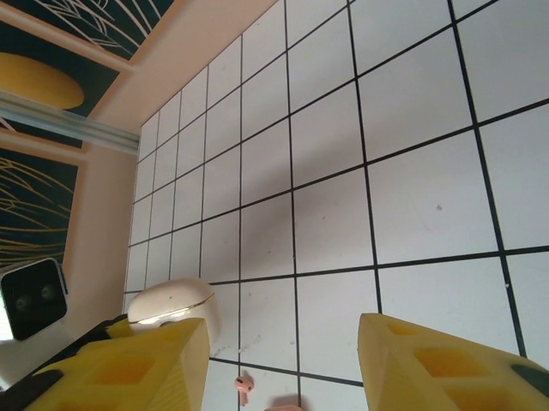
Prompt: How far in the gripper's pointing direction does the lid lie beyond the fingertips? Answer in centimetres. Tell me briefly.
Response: Estimated 8.0 cm.

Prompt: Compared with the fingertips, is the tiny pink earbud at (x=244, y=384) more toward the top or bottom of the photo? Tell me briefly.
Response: The tiny pink earbud at (x=244, y=384) is nearer the bottom of the photo than the fingertips.

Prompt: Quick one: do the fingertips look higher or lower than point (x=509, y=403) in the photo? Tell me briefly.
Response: The fingertips are higher in the photo.

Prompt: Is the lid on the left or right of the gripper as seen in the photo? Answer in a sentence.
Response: It's left for the lid.

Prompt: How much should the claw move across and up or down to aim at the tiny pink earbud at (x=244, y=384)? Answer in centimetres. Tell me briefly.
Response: Roughly 3.7 cm left and 28.7 cm down.

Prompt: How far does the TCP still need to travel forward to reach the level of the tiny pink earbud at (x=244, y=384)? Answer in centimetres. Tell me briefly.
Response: Something like 19.2 cm.

